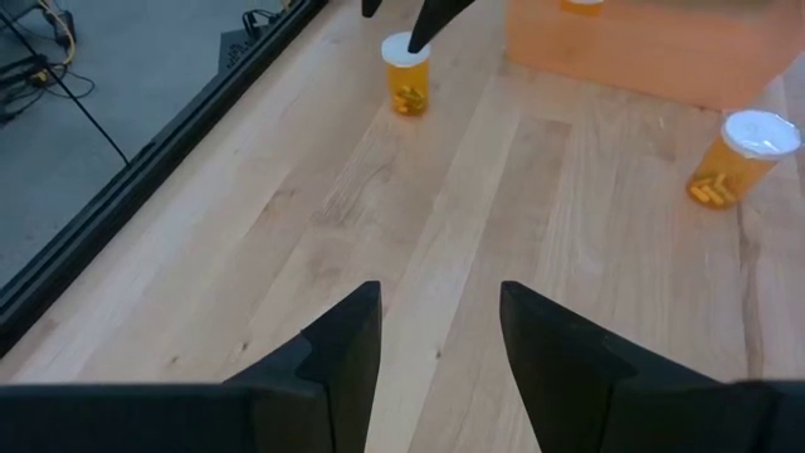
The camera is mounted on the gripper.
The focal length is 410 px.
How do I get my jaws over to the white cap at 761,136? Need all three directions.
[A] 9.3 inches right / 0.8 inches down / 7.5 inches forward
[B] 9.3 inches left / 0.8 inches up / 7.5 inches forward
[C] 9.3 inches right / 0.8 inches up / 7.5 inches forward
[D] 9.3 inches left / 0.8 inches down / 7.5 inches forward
C
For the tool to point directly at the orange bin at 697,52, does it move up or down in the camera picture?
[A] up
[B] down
A
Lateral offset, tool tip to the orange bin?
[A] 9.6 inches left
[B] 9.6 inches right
B
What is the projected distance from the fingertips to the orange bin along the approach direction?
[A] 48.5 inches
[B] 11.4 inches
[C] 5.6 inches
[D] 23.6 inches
B
